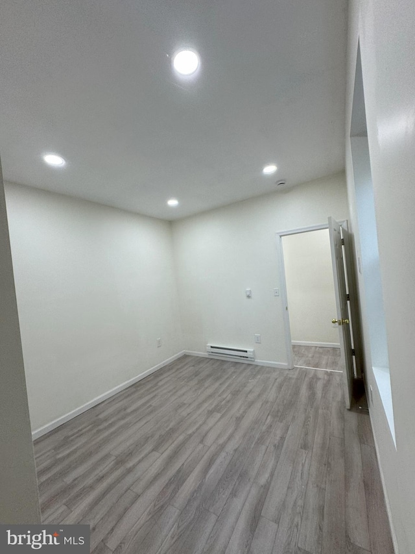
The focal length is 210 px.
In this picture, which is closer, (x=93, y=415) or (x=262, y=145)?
(x=262, y=145)

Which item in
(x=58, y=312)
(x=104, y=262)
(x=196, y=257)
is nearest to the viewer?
(x=58, y=312)

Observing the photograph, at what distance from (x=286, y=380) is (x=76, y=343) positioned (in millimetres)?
2721

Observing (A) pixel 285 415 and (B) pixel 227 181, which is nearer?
(A) pixel 285 415

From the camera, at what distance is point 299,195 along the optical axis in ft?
9.89

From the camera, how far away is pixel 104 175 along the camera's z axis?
224cm

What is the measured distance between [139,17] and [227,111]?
738 mm

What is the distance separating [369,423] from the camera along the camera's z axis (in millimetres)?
1907

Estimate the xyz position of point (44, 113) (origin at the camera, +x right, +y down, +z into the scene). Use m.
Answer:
(-1.07, -1.07, 1.40)

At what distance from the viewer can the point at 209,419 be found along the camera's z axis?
7.20 feet

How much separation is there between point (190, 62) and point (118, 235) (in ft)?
8.05

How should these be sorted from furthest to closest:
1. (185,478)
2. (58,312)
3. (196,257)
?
(196,257)
(58,312)
(185,478)

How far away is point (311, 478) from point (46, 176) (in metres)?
3.44

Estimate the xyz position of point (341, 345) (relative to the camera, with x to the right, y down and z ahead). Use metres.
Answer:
(1.34, 0.69, 2.12)

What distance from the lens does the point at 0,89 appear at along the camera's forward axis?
1.20 meters

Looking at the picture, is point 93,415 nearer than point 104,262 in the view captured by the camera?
Yes

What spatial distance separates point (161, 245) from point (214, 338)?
6.42 feet

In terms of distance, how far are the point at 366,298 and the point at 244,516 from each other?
1.60 meters

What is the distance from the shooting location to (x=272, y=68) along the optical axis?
125 centimetres

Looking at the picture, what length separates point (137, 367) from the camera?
3262mm

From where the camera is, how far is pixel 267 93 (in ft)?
4.63

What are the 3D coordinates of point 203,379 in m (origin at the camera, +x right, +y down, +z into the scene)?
(-0.06, 1.49, 3.09)

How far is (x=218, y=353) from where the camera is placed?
12.4 feet
